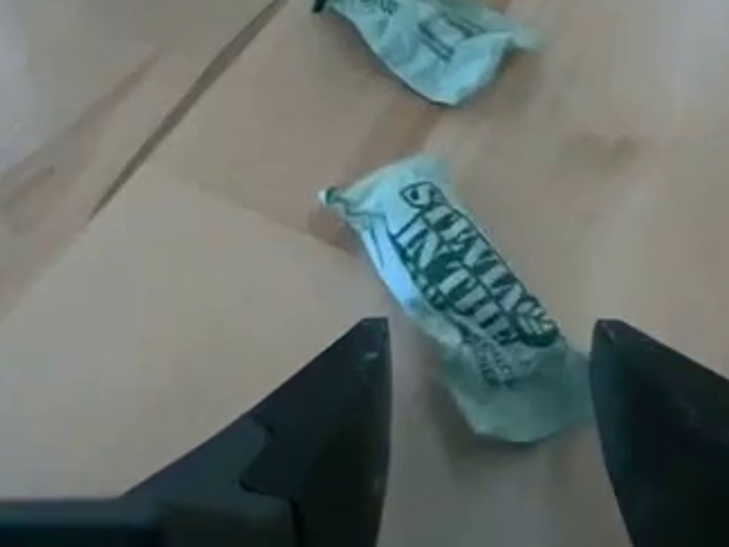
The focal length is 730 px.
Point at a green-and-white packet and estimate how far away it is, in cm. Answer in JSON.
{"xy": [514, 371], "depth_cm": 10.7}
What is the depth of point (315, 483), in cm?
6.2
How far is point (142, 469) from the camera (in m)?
0.102
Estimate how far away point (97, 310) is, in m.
0.114
